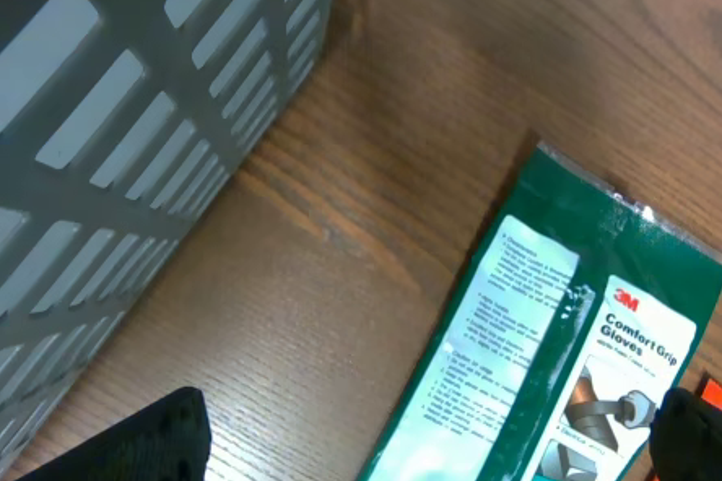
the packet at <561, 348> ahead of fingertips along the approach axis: 0.16 meters
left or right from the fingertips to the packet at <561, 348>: right
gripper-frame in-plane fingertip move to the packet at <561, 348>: right 0.07 meters, then down 0.11 meters
